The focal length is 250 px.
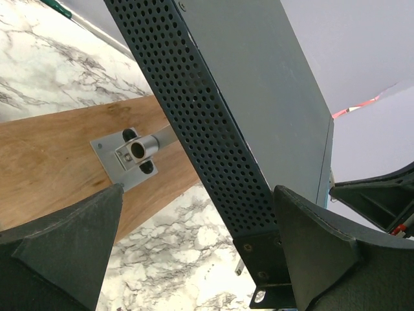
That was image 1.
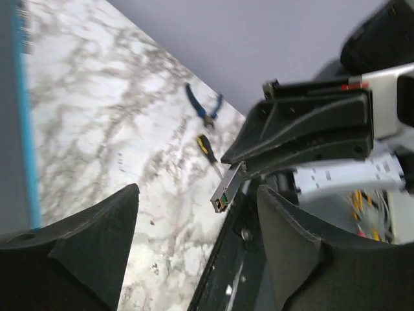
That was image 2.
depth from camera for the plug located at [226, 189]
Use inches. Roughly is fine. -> I'd estimate 8 inches.
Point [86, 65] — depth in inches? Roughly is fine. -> About 23 inches.
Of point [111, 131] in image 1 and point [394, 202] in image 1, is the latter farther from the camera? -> no
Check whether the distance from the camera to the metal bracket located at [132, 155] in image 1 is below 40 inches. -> yes
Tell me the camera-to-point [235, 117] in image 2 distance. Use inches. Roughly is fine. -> Roughly 31 inches from the viewpoint.
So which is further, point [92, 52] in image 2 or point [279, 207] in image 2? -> Point [92, 52] in image 2 sits farther back.
